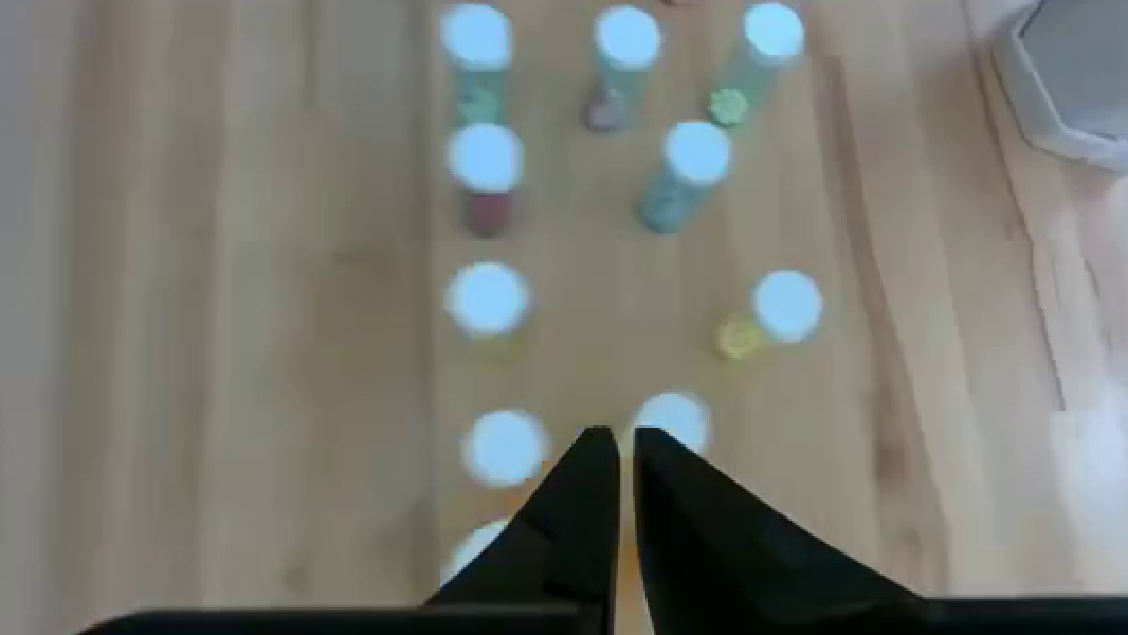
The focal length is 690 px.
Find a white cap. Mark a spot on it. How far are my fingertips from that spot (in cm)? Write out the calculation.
Where the fingertips would meet: pixel (636, 463), depth ≈ 10.9 cm
White cap: pixel (790, 301), depth ≈ 25.8 cm
Ahead = object depth − fingertip depth = 25.8 − 10.9 = 14.9 cm
Right of the fingertips ≈ 7.2 cm
Down from the fingertips ≈ -3.5 cm
Distance = √(ahead² + right² + down²) = √(14.9² + 7.2² + (-3.5)²) = 16.9 cm
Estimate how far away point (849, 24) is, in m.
0.419
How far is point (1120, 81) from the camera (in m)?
0.359
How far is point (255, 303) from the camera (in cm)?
34.0
